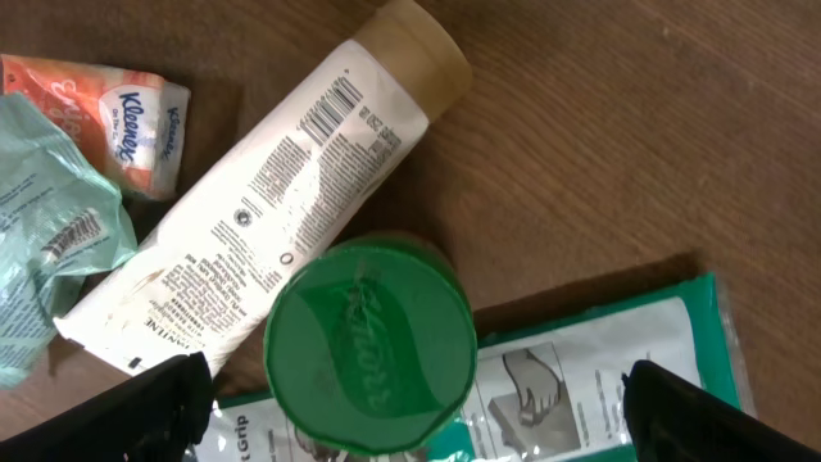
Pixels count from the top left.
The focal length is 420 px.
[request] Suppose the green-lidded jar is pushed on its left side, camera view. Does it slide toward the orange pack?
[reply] no
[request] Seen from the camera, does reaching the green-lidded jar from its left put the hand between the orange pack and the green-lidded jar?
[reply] yes
